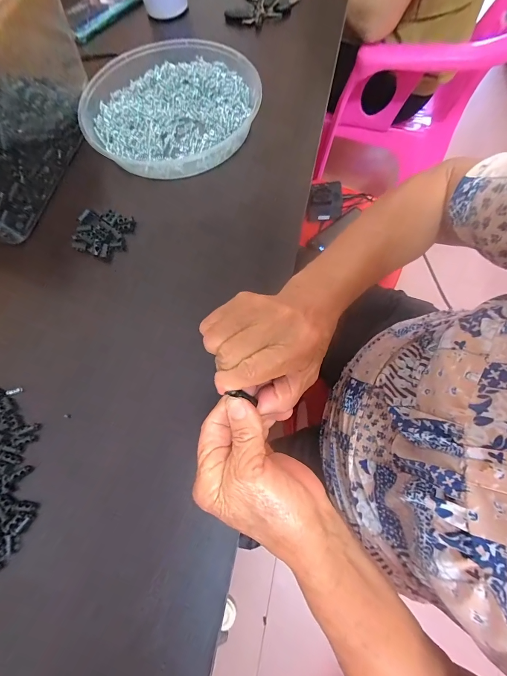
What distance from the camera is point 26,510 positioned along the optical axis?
25.7 centimetres

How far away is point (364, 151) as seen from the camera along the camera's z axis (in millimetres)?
1133

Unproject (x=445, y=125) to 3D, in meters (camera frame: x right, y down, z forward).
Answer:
(0.568, -0.628, 0.869)

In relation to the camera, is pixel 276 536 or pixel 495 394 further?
pixel 495 394

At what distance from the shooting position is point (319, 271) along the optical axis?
25.7cm

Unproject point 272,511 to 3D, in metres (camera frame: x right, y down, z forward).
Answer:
(0.011, 0.102, 0.173)

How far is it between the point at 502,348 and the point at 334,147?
3.900ft

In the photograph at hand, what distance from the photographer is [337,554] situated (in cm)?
18.5

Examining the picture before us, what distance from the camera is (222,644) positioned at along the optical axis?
0.803 meters

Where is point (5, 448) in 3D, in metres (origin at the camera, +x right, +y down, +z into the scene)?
(-0.230, 0.102, 0.273)

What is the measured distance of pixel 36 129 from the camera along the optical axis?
1.122ft

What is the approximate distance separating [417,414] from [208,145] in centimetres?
40.0

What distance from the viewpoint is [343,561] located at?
0.618ft

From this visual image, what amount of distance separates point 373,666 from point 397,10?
1.044m

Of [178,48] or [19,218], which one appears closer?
[19,218]

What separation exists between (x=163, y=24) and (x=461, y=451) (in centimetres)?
79.1

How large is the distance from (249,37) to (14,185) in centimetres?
47.7

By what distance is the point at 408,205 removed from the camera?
0.865 feet

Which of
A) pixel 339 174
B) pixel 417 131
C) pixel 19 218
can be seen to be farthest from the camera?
pixel 339 174

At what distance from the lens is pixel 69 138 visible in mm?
400

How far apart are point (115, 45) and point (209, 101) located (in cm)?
29.2

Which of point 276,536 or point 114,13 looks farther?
point 114,13

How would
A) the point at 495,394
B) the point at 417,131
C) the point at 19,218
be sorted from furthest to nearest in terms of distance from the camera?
1. the point at 417,131
2. the point at 19,218
3. the point at 495,394
